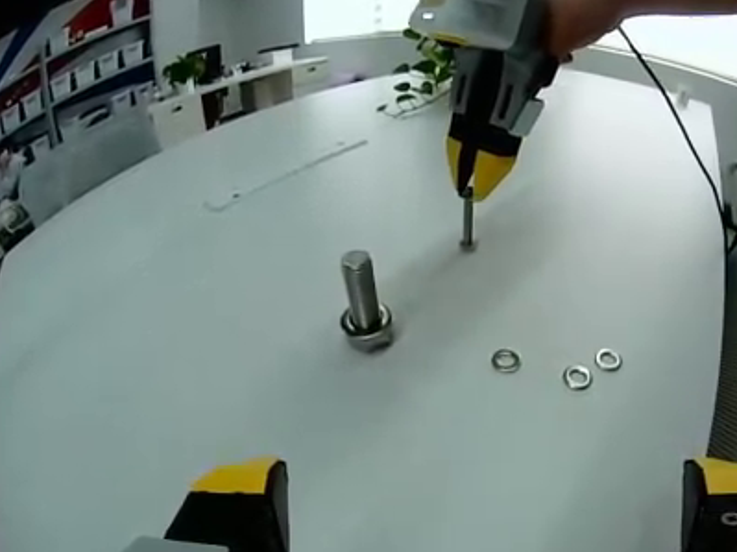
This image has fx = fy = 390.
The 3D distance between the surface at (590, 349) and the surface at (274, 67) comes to 3123 millimetres.
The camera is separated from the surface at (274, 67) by 2699 millimetres.
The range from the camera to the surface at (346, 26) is 3157 millimetres.
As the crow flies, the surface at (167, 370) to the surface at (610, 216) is 463 millimetres.
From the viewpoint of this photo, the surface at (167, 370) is 276 millimetres away.
